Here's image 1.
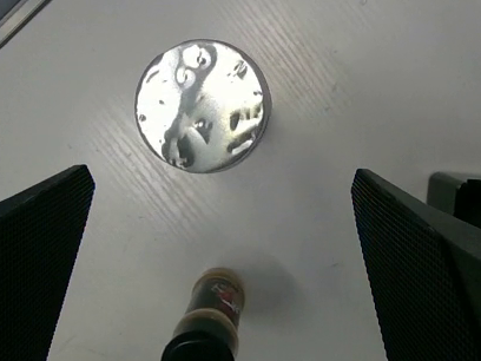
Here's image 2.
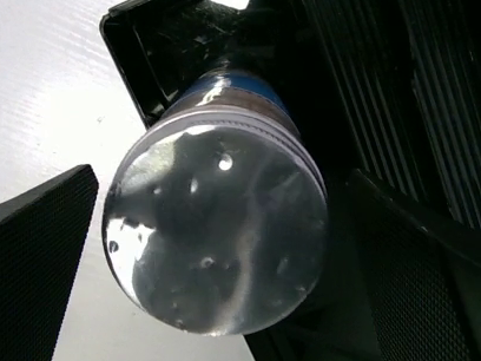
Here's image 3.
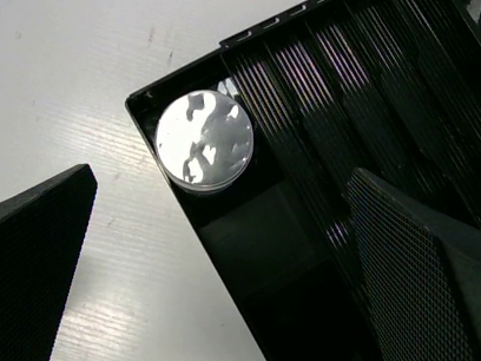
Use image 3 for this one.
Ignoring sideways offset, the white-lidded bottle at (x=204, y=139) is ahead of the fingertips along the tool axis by 0.080 m.
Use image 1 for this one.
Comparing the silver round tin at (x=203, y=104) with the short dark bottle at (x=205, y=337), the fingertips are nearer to the silver round tin.
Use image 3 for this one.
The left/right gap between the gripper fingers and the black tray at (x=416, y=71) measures 0.173 m right.
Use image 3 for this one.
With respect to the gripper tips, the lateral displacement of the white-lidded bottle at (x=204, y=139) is 0.014 m left.
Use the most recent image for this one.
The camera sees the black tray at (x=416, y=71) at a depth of 0.437 m.
